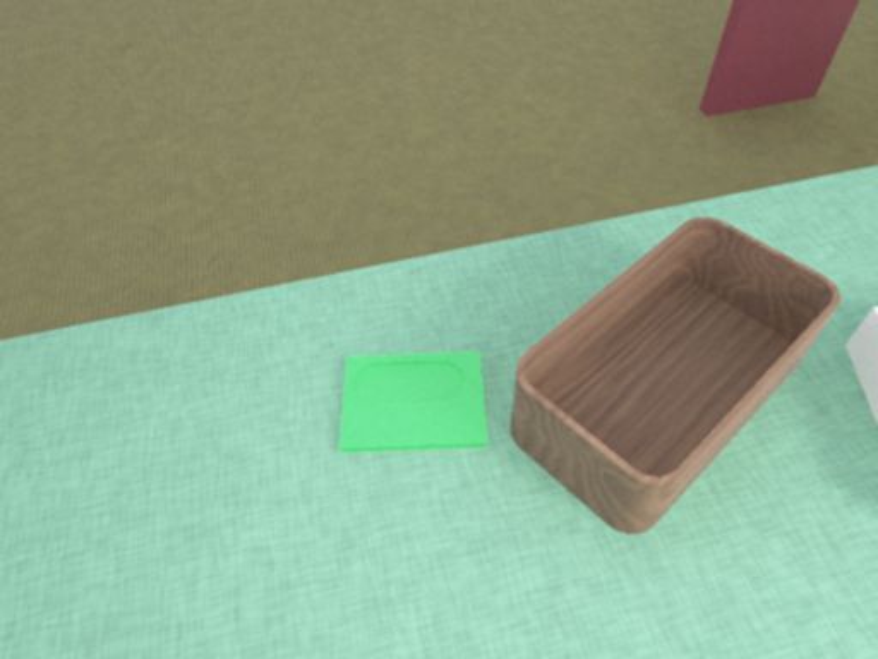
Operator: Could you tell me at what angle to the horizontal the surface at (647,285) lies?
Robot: 90 degrees
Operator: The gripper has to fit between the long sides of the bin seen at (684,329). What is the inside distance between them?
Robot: 144 mm
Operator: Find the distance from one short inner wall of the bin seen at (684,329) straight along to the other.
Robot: 278 mm
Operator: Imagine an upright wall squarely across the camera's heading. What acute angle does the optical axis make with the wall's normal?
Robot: 51 degrees
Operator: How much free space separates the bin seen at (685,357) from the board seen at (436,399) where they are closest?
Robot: 22 mm
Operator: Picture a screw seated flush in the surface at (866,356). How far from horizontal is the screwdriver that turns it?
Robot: 0 degrees
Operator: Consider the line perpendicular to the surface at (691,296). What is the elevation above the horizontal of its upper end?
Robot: 89 degrees
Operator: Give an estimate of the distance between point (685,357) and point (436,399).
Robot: 252 mm
